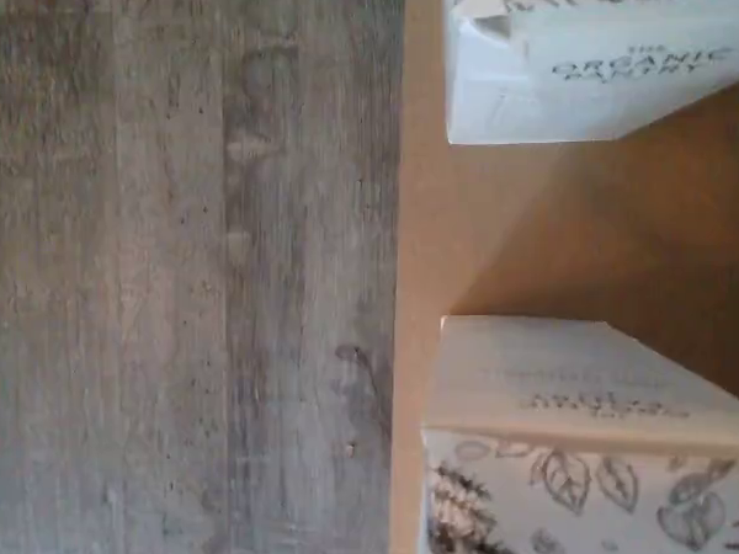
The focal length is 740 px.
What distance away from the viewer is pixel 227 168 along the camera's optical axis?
14.91 inches

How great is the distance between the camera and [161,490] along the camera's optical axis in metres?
0.394

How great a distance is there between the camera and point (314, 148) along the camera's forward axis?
0.375 m

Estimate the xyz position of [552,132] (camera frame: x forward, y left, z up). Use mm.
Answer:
(253, -62, 49)

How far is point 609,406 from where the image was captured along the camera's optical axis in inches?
5.31

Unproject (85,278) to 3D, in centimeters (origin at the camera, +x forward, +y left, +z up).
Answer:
(38.9, 14.7, -0.1)

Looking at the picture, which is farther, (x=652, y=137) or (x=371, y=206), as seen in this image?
(x=371, y=206)

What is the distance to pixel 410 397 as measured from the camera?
12.09 inches

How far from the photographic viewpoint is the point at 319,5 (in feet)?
1.212

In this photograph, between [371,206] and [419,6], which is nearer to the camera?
[419,6]

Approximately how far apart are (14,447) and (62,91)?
0.617 feet

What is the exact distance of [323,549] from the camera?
0.390 metres

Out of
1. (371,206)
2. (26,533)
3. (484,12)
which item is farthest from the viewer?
(26,533)

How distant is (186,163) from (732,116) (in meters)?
0.250

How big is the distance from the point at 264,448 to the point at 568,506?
29.2cm

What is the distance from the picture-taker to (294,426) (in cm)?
38.6

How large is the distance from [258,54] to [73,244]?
0.445 feet

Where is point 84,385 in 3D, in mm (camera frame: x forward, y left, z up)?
(393, 149, -57)

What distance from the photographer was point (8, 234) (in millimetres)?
390

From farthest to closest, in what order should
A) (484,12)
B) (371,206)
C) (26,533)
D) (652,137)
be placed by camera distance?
1. (26,533)
2. (371,206)
3. (652,137)
4. (484,12)

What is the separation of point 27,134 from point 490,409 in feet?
1.099

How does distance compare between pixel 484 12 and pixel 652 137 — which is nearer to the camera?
pixel 484 12

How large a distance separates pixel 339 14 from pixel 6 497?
308 millimetres
